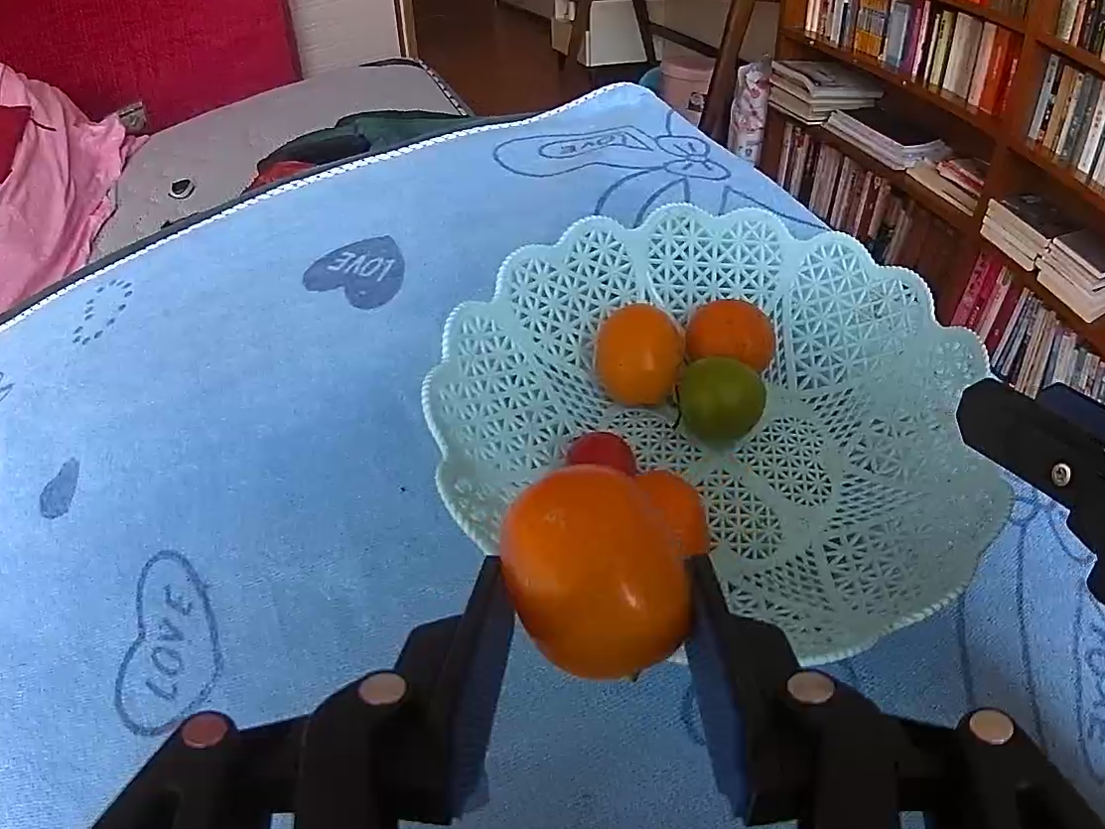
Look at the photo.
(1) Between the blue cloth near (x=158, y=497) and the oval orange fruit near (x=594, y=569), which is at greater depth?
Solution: The blue cloth
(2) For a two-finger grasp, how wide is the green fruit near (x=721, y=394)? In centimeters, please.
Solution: About 3.4 cm
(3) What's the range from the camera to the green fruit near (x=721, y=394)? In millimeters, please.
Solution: About 231 mm
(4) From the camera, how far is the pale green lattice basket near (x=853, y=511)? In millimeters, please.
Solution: About 226 mm
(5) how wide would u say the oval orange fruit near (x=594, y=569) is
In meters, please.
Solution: About 0.030 m
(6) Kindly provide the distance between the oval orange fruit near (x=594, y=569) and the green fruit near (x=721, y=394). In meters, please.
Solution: About 0.143 m
